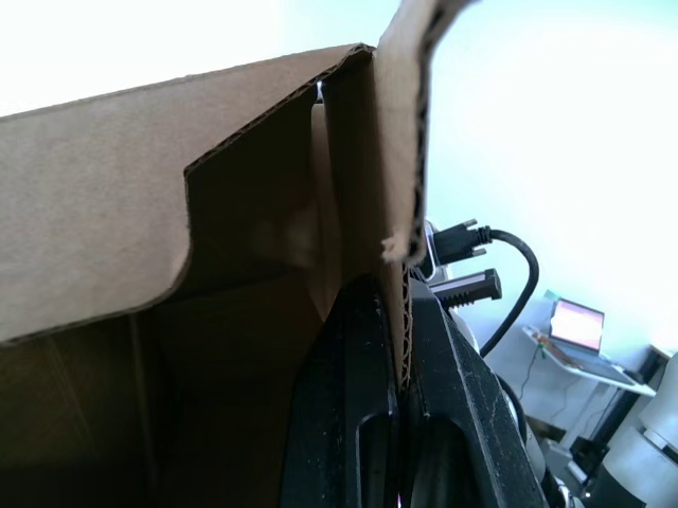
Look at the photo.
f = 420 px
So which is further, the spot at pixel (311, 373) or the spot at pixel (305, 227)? the spot at pixel (305, 227)
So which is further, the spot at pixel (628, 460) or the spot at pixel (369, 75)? the spot at pixel (628, 460)
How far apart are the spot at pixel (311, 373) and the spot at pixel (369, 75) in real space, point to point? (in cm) 4.8 cm
